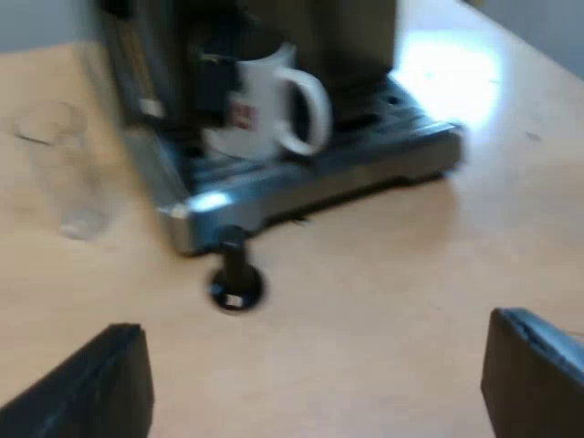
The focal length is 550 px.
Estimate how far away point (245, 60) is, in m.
0.434
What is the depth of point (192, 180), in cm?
47.6
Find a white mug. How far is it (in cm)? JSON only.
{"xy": [258, 131], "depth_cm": 47.9}
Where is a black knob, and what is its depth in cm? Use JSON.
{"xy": [238, 283], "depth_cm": 44.0}
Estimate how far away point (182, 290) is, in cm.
46.4
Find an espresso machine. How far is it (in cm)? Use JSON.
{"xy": [386, 141], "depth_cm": 53.2}
